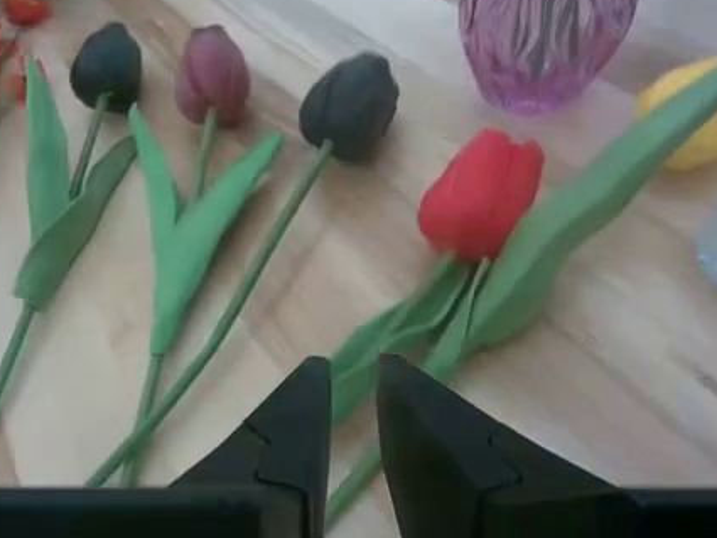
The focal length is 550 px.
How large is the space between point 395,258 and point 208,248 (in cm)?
6.7

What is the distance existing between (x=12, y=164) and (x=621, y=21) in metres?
0.269

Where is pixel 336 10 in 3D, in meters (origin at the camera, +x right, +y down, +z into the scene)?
(-0.012, -0.138, 0.295)

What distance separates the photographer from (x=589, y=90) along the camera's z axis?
0.233 meters

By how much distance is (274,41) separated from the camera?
0.286m

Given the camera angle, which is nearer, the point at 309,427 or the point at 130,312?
the point at 309,427

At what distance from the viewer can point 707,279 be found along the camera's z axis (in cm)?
17.8

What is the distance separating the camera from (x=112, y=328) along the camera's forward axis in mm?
191

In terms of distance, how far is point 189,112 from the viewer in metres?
0.235

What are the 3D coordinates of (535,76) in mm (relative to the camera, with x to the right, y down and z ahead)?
(64, -70, 209)

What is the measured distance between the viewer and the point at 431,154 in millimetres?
223

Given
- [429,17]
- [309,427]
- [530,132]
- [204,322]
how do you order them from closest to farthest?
[309,427]
[204,322]
[530,132]
[429,17]

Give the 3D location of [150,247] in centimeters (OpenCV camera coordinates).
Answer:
(-8.3, -0.9, 21.2)

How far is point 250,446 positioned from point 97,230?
0.187 m

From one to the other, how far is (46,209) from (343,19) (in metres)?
0.177

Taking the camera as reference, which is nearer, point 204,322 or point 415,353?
point 415,353

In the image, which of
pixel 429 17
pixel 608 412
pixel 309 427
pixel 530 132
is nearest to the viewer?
pixel 309 427

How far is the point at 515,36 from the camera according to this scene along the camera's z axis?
19.9 centimetres

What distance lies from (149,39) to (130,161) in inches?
4.13

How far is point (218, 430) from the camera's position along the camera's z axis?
0.164 meters

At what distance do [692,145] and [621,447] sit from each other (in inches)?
4.05

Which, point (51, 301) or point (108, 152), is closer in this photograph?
point (51, 301)

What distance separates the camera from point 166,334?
18.0cm
